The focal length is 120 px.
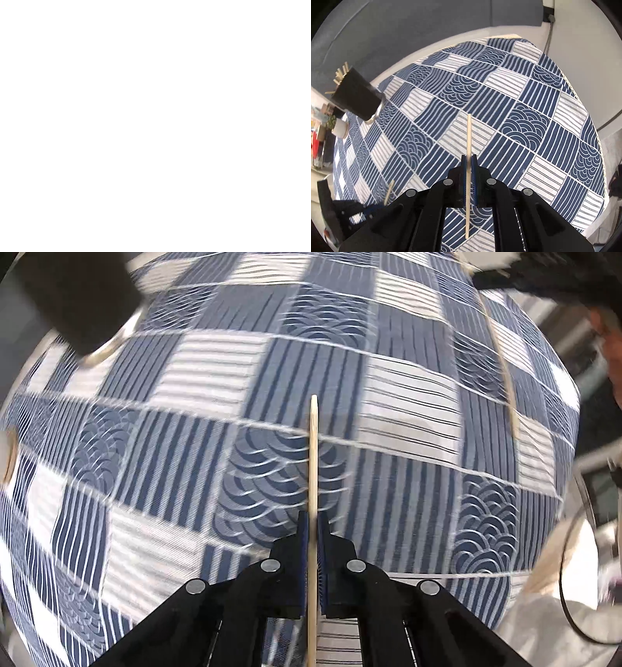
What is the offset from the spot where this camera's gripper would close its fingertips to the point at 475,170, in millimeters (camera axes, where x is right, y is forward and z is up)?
(7, -37, 3)

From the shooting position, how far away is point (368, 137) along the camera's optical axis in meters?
0.261

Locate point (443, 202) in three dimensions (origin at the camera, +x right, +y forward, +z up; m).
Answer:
(-0.014, 0.063, -0.045)

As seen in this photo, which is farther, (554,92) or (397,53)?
(397,53)

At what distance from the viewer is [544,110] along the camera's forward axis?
181 mm

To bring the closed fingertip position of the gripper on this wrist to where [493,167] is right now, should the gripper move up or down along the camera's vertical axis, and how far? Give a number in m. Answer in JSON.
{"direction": "down", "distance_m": 0.021}

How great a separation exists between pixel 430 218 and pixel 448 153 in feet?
0.483

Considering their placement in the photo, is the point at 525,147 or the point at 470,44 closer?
the point at 525,147

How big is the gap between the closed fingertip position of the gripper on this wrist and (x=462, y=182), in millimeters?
51

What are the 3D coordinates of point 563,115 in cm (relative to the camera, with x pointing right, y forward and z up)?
(18.2, 16.8, 2.6)

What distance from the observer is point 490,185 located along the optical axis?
2.93 inches

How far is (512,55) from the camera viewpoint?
0.796ft

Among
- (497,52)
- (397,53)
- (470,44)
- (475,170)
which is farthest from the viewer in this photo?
(397,53)

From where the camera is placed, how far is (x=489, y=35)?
35.0 centimetres

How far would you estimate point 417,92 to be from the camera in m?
0.267

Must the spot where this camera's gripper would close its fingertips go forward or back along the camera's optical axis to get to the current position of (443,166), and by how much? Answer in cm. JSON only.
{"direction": "forward", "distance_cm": 5.8}

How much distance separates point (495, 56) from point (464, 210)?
33.3 cm

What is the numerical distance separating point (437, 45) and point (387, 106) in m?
0.286

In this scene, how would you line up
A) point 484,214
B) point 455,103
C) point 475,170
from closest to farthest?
point 475,170
point 484,214
point 455,103

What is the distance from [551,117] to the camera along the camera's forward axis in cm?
17.3

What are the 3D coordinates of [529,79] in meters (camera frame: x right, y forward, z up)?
(0.135, 0.210, 0.106)

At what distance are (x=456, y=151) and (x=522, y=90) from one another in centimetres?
16.8

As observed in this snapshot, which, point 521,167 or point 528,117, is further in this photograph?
point 528,117

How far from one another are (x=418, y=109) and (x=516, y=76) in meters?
0.225

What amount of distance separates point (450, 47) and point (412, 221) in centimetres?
41.1

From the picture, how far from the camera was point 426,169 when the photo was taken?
0.192 metres

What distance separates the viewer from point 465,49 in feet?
0.953
